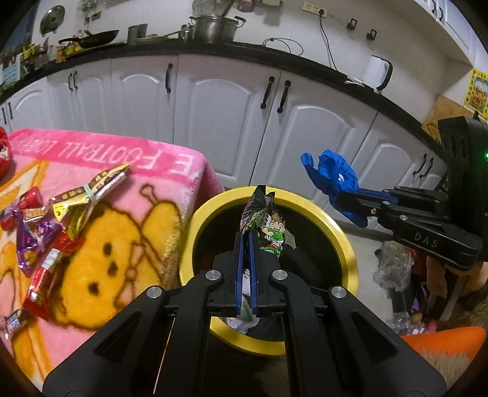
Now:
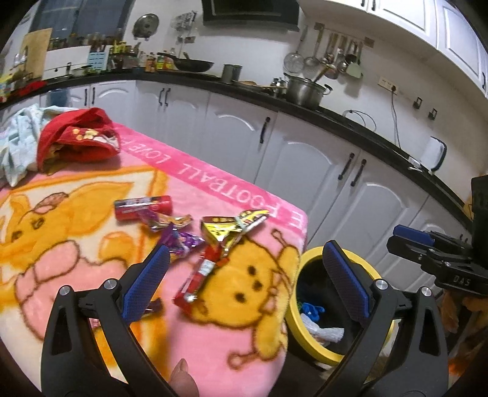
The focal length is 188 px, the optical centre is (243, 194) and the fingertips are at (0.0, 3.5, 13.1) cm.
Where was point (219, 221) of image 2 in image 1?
[69, 197]
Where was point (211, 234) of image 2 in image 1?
[55, 215]
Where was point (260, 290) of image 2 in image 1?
[116, 275]
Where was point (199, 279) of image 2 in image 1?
[39, 276]
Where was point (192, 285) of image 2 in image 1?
[34, 284]
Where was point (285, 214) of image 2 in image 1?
[166, 161]
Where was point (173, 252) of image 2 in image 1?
[30, 249]
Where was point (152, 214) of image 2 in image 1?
[18, 213]
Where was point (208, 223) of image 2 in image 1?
[57, 203]
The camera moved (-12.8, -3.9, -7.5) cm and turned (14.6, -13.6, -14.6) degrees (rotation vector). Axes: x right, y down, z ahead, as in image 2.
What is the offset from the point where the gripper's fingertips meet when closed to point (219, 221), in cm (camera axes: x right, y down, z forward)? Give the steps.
Same point in image 1: (69, 197)
Lens distortion: too large to triangulate
Estimated depth ≈ 26.2 cm
Right of the camera = (x - centre x) · depth / focal length = (219 - 243) · 26.2 / 188 = -3.3 cm
Down from the camera = (y - centre y) · depth / focal length = (221 - 194) · 26.2 / 188 = 3.8 cm
From the fingertips = (right, down, depth) - fingertips = (-3.3, 3.8, 26.2) - (0.0, 3.5, 13.1) = (-3.3, 0.3, 13.1) cm
Between the fingers? no
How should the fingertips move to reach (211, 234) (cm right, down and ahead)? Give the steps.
Same point in image 1: (55, 215)
Lens distortion: too large to triangulate
Estimated depth ≈ 23.6 cm
Right of the camera ≈ -4.2 cm
Down from the camera ≈ 5.2 cm
From the fingertips = (right, down, depth) - fingertips = (-4.2, 5.2, 23.6) - (0.0, 3.5, 13.1) = (-4.2, 1.7, 10.5) cm
Between the fingers? no
